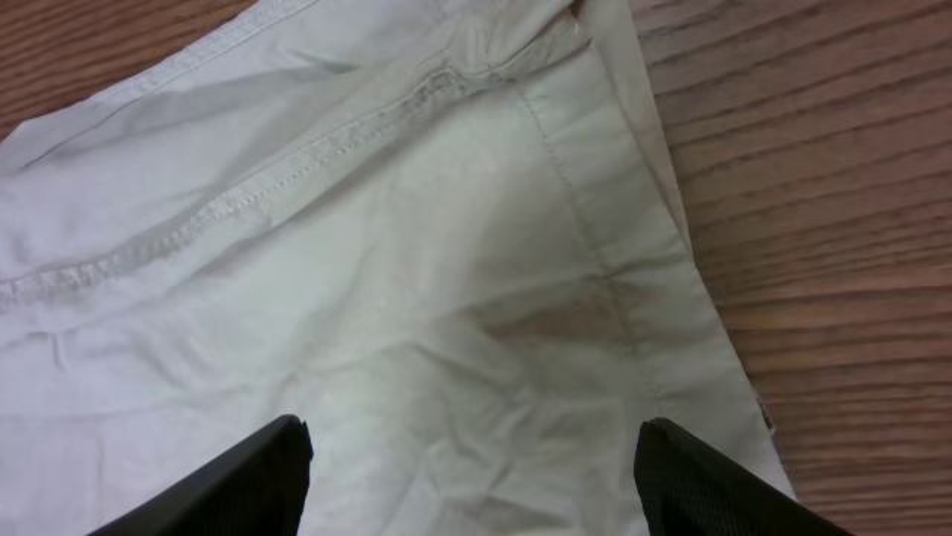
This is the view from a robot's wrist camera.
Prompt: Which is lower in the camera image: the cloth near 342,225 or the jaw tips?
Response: the jaw tips

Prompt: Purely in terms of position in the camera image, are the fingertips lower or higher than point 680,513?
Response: higher

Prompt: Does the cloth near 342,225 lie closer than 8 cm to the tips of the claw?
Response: no

